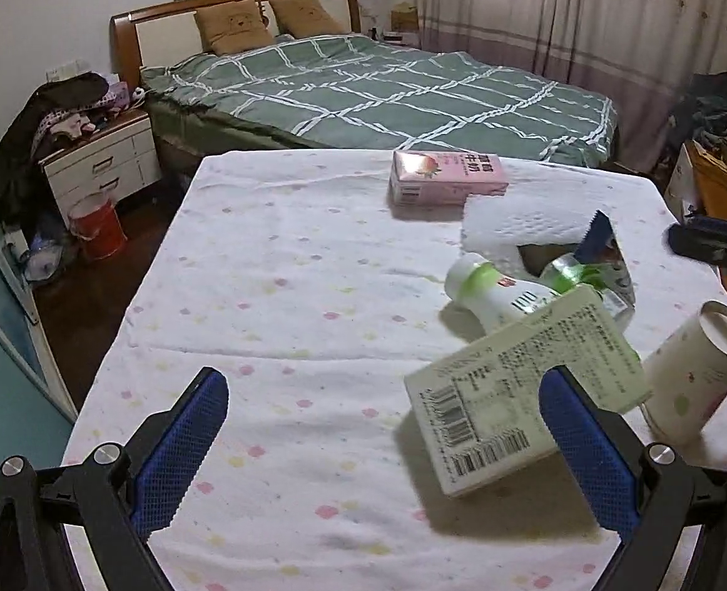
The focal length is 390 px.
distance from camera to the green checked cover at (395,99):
127.2cm
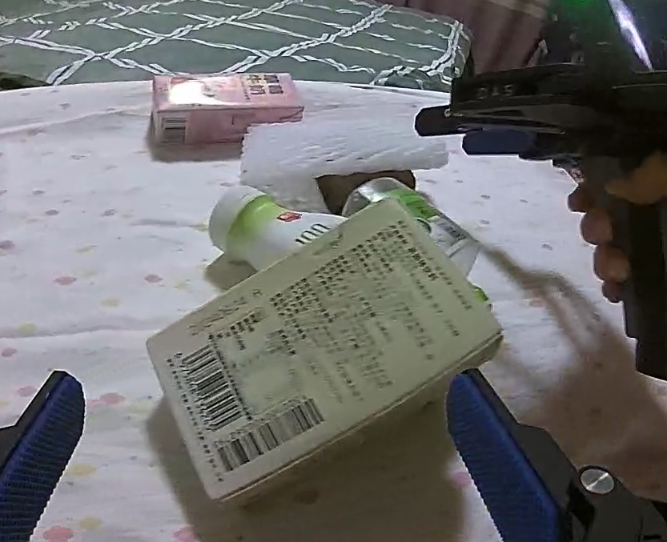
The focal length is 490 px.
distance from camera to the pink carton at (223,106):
36.1cm
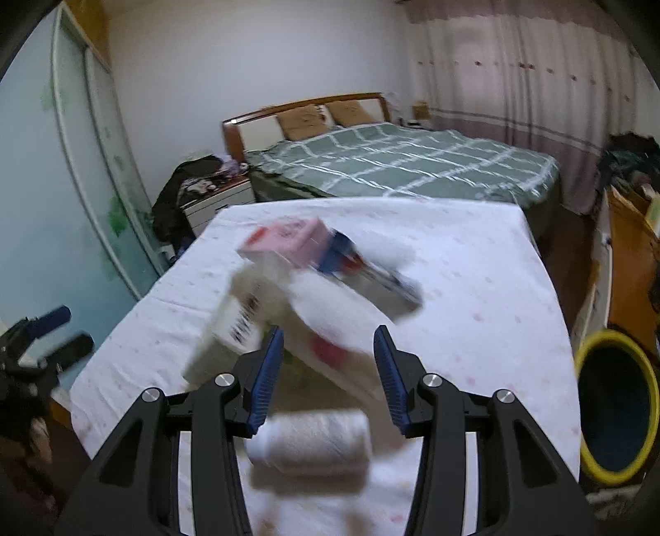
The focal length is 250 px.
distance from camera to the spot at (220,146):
195.7cm
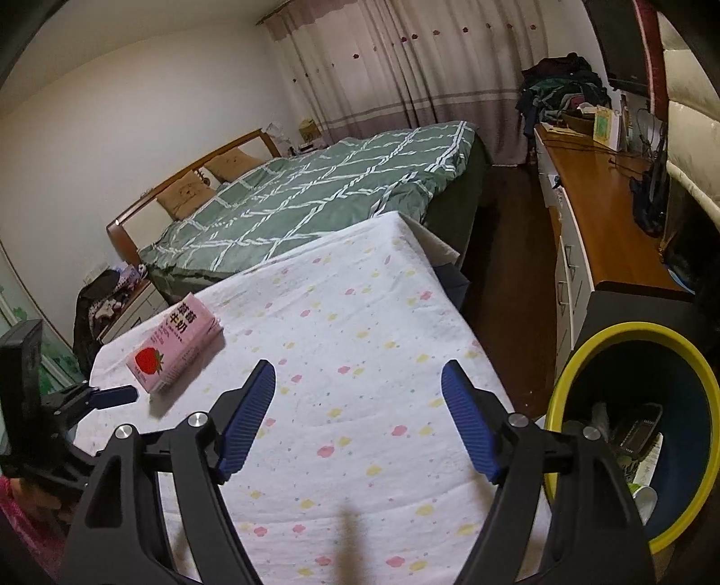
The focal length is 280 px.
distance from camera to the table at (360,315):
24.2cm
